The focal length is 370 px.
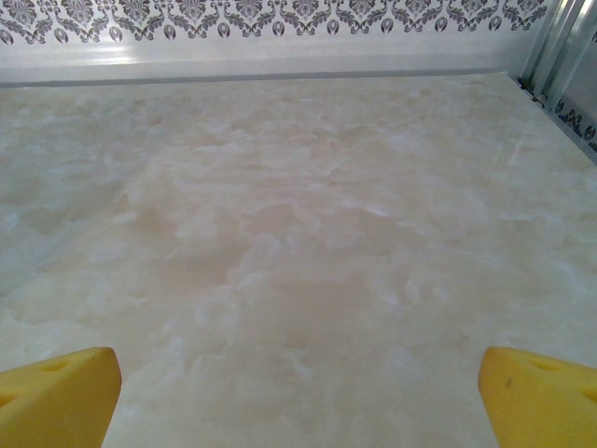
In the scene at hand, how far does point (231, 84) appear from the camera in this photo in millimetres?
400

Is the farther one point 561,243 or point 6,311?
point 561,243

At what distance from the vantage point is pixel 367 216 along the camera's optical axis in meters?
0.25

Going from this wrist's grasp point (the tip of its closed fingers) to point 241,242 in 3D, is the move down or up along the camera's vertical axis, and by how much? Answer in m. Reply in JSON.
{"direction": "up", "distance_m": 0.026}

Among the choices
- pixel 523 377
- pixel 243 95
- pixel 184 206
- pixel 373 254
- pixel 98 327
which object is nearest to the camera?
pixel 523 377

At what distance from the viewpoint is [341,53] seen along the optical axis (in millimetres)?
420

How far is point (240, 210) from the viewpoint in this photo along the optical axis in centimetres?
25.9

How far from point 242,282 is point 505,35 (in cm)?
41.4

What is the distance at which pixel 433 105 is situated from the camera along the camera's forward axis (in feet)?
1.18

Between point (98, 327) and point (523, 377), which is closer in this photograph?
point (523, 377)

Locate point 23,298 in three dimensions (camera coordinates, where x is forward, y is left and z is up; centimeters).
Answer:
(21.1, 16.0, -4.1)

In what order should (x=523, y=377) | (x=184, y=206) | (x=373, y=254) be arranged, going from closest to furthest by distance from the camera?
(x=523, y=377)
(x=373, y=254)
(x=184, y=206)

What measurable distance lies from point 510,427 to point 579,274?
0.18 m

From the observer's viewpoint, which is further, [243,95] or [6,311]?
[243,95]

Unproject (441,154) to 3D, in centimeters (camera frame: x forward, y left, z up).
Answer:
(30.3, -11.8, 6.1)

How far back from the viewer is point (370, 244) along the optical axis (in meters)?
0.24

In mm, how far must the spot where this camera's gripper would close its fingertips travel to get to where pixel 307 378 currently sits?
91

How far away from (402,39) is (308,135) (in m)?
0.19

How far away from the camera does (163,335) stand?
19.3cm

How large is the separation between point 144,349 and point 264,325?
6.3 cm

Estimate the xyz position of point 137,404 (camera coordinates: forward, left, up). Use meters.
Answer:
(0.169, 0.075, -0.082)

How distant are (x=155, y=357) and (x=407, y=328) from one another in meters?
0.13

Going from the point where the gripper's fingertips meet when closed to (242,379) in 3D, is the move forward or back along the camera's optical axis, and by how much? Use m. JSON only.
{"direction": "forward", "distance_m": 0.083}

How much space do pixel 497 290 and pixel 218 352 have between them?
0.521 feet

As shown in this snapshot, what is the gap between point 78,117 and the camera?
35.6cm

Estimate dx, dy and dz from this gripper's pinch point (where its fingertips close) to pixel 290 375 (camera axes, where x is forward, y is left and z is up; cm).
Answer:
(8.4, 0.5, -3.6)

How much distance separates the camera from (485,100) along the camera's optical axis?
0.37 m
